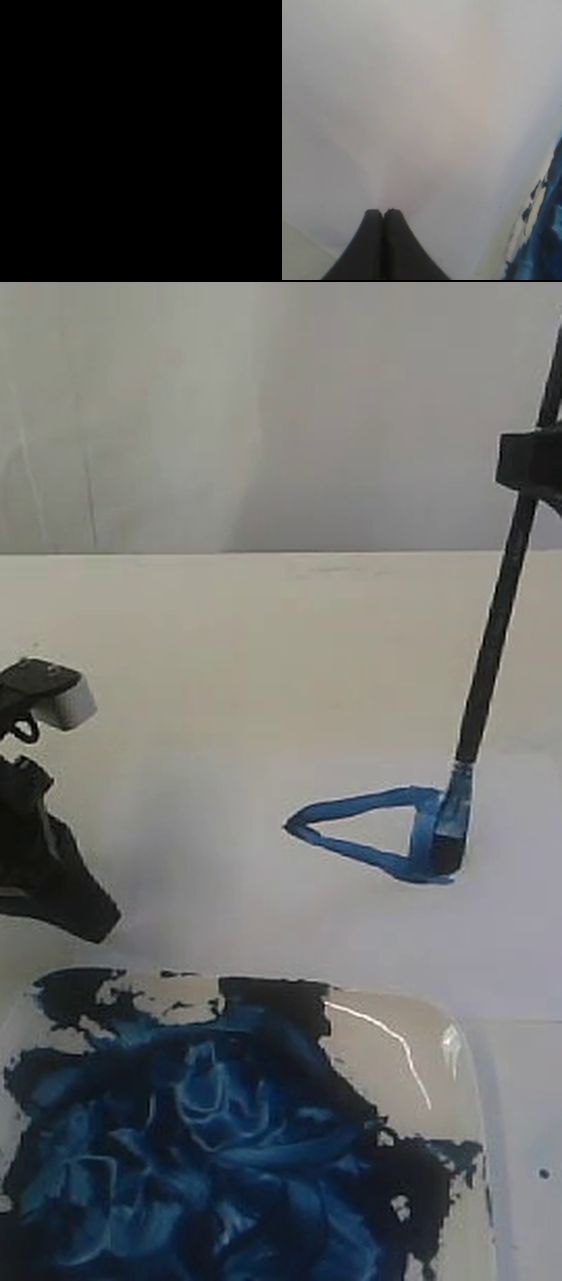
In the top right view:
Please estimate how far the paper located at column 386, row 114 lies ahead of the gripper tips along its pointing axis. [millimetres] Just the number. 37
